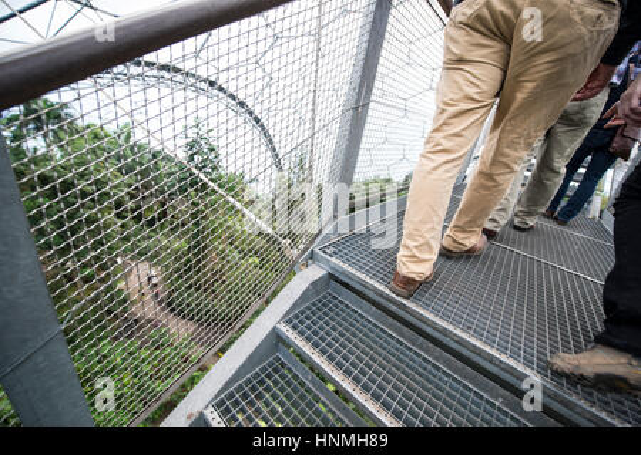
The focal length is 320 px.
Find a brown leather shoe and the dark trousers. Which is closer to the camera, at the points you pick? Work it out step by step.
Brown leather shoe: pixel (469, 250), depth ≈ 140.7 cm
Dark trousers: pixel (590, 175), depth ≈ 199.3 cm
Compare the depths: 140.7 < 199.3
Closer to the camera: brown leather shoe
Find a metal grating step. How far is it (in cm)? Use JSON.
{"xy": [386, 368], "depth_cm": 100.3}
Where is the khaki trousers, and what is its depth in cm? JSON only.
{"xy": [547, 164], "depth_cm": 168.7}
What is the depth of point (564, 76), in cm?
96.8
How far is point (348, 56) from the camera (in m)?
1.23
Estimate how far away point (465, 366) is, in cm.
99.7
